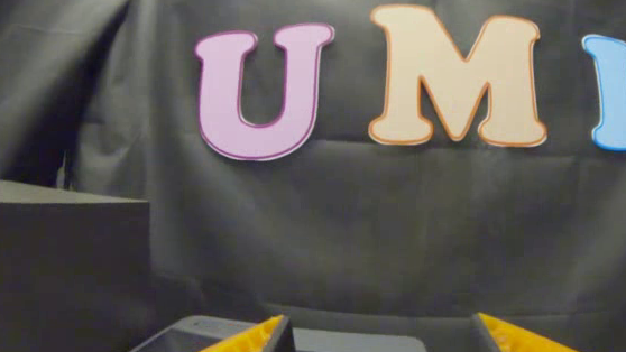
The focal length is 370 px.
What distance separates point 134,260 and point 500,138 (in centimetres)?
61.4

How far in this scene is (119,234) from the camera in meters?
0.406

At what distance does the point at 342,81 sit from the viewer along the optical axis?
2.050ft

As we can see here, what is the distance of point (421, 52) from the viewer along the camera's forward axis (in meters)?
0.583

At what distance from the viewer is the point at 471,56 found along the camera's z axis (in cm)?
57.1

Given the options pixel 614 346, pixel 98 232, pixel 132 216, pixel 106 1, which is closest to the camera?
pixel 98 232

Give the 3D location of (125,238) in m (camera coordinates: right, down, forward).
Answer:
(-0.242, 0.088, 0.417)

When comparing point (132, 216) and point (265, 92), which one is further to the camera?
point (265, 92)

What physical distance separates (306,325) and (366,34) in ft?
2.062

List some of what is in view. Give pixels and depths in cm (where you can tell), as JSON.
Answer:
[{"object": "black cloth wall", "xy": [448, 237], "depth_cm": 59.8}, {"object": "dark box-shaped cabinet", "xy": [33, 281]}]

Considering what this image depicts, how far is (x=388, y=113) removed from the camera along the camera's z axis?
597mm

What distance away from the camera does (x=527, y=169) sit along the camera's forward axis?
56.9cm

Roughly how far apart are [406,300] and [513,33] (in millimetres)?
607

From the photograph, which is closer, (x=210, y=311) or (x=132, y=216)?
(x=132, y=216)

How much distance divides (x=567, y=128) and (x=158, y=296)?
92.4cm

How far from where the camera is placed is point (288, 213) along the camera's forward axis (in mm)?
662

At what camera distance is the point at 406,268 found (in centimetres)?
61.2

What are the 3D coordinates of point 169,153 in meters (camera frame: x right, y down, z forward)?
(-0.300, -0.053, 0.724)
